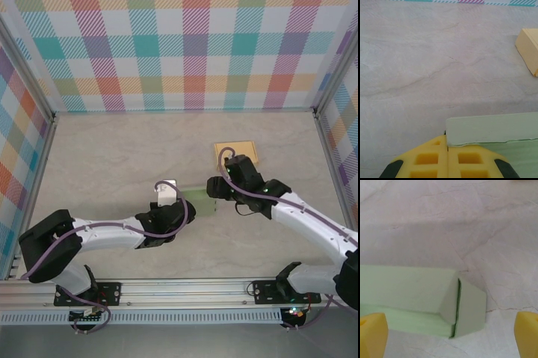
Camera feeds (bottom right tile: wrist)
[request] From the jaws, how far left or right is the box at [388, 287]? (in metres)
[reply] 0.043 m to the left.
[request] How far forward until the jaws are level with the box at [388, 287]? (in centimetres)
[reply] 4.6 cm.
